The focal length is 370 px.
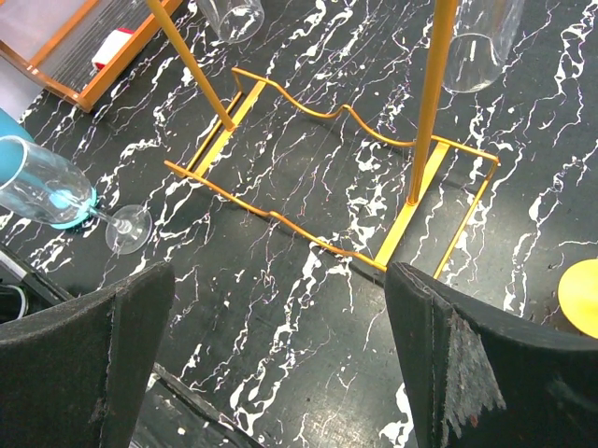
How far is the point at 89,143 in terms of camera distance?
0.553 metres

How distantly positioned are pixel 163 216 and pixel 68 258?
5.77 inches

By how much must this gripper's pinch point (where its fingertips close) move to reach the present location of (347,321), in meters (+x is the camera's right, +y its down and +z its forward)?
(0.057, 0.080, 0.229)

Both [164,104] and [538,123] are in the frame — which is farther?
[164,104]

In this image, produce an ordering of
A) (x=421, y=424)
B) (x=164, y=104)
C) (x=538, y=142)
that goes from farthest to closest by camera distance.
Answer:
(x=164, y=104) → (x=538, y=142) → (x=421, y=424)

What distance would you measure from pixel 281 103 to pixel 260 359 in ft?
1.065

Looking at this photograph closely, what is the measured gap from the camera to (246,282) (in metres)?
0.418

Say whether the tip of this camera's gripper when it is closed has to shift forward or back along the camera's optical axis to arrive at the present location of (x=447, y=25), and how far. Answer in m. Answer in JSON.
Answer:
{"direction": "forward", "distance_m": 0.028}

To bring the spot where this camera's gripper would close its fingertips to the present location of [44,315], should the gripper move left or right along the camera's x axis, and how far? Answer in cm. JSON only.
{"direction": "left", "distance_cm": 5.3}

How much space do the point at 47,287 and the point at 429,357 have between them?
1.745 ft

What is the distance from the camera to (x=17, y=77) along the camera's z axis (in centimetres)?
62.1

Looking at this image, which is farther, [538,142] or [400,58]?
[400,58]

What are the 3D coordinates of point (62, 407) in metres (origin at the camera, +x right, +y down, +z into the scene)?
(-0.049, 0.037, 0.075)

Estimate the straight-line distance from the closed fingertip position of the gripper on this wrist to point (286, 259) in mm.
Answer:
268

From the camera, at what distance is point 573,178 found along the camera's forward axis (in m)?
0.372

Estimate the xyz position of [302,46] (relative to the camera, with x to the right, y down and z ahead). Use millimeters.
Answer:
(4, -257, 517)

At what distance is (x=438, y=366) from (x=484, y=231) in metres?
0.318

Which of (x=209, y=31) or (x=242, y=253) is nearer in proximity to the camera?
(x=242, y=253)

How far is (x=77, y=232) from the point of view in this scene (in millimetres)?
501

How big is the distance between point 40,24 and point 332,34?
19.29 inches

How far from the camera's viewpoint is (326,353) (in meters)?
0.372

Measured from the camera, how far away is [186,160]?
0.497 meters

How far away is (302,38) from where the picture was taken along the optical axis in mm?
522

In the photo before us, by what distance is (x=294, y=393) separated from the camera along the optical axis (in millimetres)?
366

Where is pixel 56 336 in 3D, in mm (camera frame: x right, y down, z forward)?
(-49, 22, 74)

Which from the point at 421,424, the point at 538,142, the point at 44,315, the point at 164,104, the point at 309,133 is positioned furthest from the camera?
the point at 164,104

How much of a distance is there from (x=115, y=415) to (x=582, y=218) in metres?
0.423
